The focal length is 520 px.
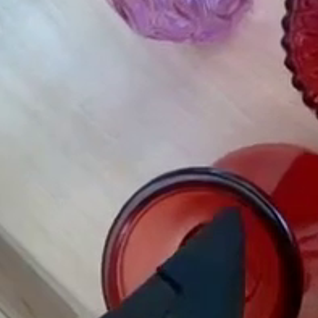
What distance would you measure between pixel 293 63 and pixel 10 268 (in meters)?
0.360

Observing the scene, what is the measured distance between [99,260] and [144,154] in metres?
0.050

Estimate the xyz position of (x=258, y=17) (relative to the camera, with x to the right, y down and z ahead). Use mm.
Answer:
(41, -59, 210)

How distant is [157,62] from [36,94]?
0.204ft

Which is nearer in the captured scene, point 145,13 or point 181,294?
point 181,294

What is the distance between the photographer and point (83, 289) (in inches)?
9.24

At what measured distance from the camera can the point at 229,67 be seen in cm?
21.4

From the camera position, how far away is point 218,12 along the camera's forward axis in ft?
0.593

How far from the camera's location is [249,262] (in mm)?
102

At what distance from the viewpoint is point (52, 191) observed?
0.245m

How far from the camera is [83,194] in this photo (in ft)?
0.781

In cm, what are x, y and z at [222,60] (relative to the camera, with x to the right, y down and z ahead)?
(2.7, -4.1, 21.6)

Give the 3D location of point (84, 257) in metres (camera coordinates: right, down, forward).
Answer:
(-0.031, 0.042, 0.235)

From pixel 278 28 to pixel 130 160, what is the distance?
0.084 metres

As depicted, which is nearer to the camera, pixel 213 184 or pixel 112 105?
pixel 213 184

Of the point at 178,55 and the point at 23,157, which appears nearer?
the point at 178,55

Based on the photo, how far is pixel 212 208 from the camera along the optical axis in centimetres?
10.9

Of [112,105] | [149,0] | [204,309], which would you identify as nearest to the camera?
[204,309]

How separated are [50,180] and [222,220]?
0.163m

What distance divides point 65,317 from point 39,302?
0.025m

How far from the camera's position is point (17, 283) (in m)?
0.426

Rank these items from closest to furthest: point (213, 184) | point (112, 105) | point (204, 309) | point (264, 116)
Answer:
1. point (204, 309)
2. point (213, 184)
3. point (264, 116)
4. point (112, 105)

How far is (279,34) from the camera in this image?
0.206 metres
